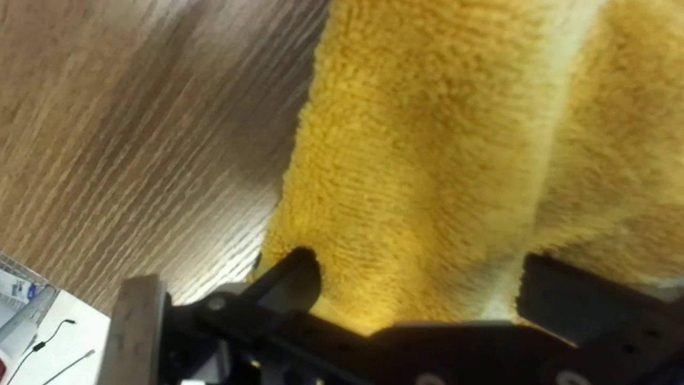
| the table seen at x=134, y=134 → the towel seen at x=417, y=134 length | 3.8 in. |
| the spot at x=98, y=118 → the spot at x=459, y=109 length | 4.7 in. |
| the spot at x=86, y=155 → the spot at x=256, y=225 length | 2.6 in. |
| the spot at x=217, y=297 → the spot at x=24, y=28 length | 4.1 in. |
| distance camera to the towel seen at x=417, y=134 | 4.6 in. |
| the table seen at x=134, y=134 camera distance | 5.3 in. |
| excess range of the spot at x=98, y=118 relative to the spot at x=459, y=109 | 1.0 in. |
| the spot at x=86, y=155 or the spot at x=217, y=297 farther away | The spot at x=86, y=155. |
